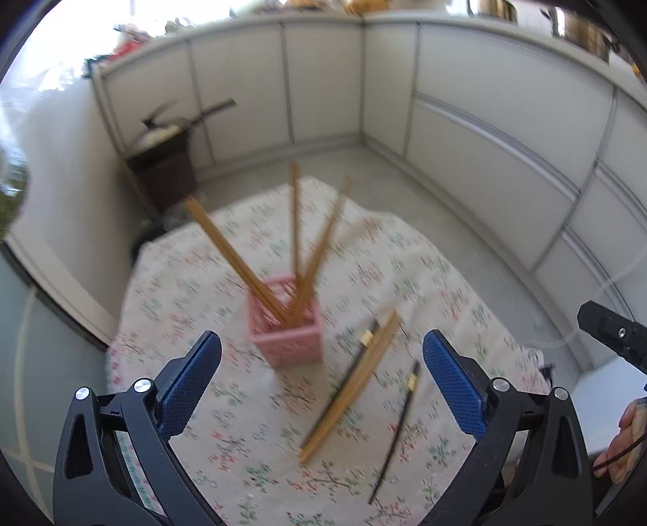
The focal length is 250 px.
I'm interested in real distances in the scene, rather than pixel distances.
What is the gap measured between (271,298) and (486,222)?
2.654 feet

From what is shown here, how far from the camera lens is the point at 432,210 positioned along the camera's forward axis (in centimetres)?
93.4

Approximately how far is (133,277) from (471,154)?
1.034 m

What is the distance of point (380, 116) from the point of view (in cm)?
105.5

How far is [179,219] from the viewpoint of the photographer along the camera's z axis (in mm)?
713

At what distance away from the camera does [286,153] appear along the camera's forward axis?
1208mm

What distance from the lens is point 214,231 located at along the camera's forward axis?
235 mm

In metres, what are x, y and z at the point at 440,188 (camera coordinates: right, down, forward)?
(0.491, -0.318, 0.927)

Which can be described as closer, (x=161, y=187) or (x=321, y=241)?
(x=321, y=241)

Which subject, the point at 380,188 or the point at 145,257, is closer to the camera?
the point at 145,257

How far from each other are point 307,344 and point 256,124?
1108mm

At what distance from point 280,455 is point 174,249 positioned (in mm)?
419

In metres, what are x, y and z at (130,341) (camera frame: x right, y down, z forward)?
(-0.331, 0.132, 0.317)

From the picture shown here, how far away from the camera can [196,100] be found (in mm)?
798

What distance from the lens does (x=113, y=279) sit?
570 mm

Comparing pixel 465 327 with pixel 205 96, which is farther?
pixel 205 96

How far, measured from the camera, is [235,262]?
0.248 m

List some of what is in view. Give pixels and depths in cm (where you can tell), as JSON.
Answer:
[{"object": "pink lattice holder", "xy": [287, 328]}, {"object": "pot", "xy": [166, 162], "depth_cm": 71.1}, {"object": "floral tablecloth", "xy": [424, 283], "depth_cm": 38.4}]
